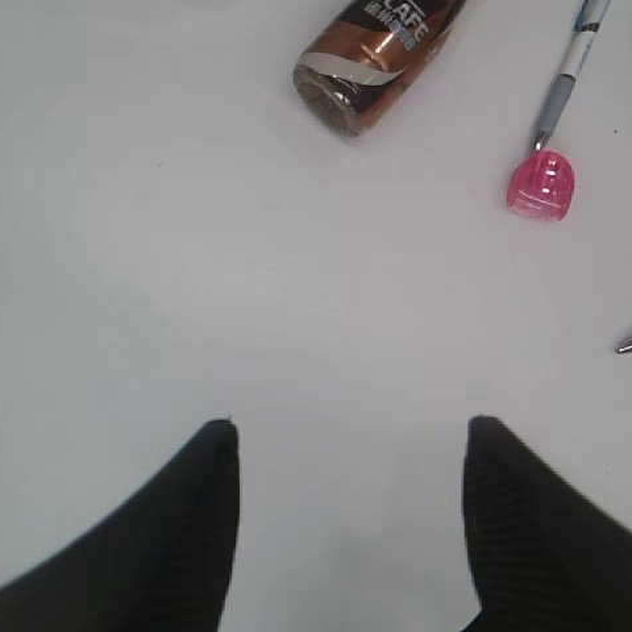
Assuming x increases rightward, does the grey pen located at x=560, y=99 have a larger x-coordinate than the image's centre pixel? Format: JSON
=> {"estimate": "yes"}
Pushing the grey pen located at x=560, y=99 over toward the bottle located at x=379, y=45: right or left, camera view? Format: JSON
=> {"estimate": "left"}
